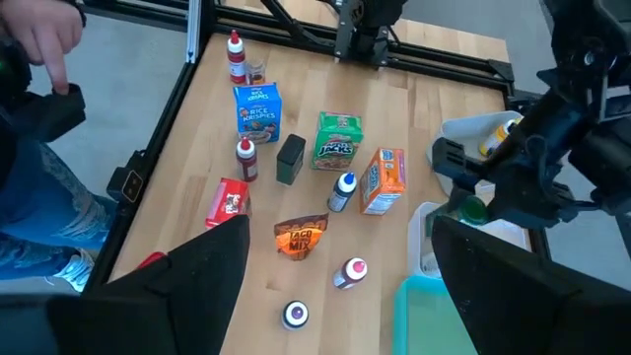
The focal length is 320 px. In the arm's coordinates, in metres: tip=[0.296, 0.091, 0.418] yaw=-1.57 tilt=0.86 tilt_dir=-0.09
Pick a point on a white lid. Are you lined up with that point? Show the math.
White lid: at (297, 312)
Spot straight below the gripper: (293, 316)
Error right in the picture ≈ 0.004 m
Error up in the picture ≈ 0.006 m
Picture right, in the arm's axes = (cos(yaw), sin(yaw)) = (cos(-1.57), sin(-1.57)) = (0.001, -1.000)
Picture up, in the arm's axes = (-sin(yaw), cos(yaw)) = (1.000, 0.001)
Move = error right × picture right + error up × picture up = 0.004 × (0.001, -1.000) + 0.006 × (1.000, 0.001) = (0.006, -0.004) m
Goal = tip + move = (0.296, 0.091) + (0.006, -0.004) = (0.302, 0.087) m
Distance to move = √(0.006² + (-0.004)²) = 0.007 m
Lined up (within 0.02 m)? 0.007 < 0.02, so yes
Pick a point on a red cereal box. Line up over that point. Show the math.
Red cereal box: at (231, 201)
Spot straight below the gripper: (293, 316)
Error right in the picture ≈ -0.092 m
Error up in the picture ≈ 0.140 m
Picture right, in the arm's axes = (cos(yaw), sin(yaw)) = (cos(-1.57), sin(-1.57)) = (0.001, -1.000)
Picture up, in the arm's axes = (-sin(yaw), cos(yaw)) = (1.000, 0.001)
Move = error right × picture right + error up × picture up = -0.092 × (0.001, -1.000) + 0.140 × (1.000, 0.001) = (0.140, 0.092) m
Goal = tip + move = (0.296, 0.091) + (0.140, 0.092) = (0.436, 0.183) m
Distance to move = √(0.140² + 0.092²) = 0.168 m
Lined up already (within 0.02 m)? 0.168 ≥ 0.02, so no
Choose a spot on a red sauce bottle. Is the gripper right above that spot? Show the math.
Red sauce bottle: at (246, 149)
Spot straight below the gripper: (293, 316)
Error right in the picture ≈ -0.084 m
Error up in the picture ≈ 0.242 m
Picture right, in the arm's axes = (cos(yaw), sin(yaw)) = (cos(-1.57), sin(-1.57)) = (0.001, -1.000)
Picture up, in the arm's axes = (-sin(yaw), cos(yaw)) = (1.000, 0.001)
Move = error right × picture right + error up × picture up = -0.084 × (0.001, -1.000) + 0.242 × (1.000, 0.001) = (0.242, 0.084) m
Goal = tip + move = (0.296, 0.091) + (0.242, 0.084) = (0.538, 0.175) m
Distance to move = √(0.242² + 0.084²) = 0.256 m
Lined up (within 0.02 m)? 0.256 ≥ 0.02, so no
